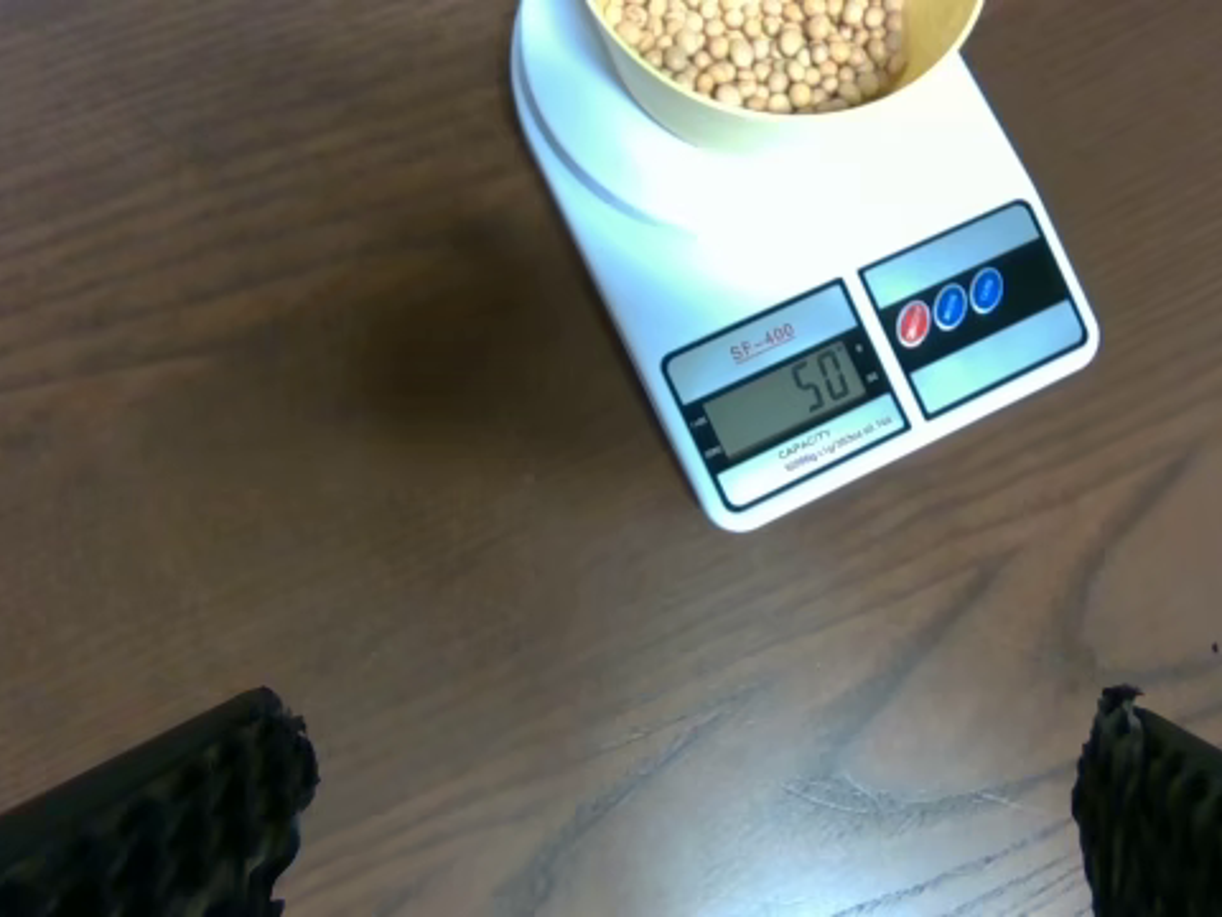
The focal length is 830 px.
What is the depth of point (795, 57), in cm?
25.3
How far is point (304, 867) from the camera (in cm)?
25.0
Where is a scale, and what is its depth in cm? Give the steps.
Position in the image: (841, 291)
Edges: (598, 284), (984, 101)
Size in the image = √((984 − 598)² + (284 − 101)²) = 427 px
Real size ≈ 15.0 cm
Depth = focal length × real size / size in the image = 830 × 15.0 / 427 = 29.2 cm
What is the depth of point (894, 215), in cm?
27.8
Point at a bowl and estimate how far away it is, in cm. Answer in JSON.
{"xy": [716, 126], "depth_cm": 22.7}
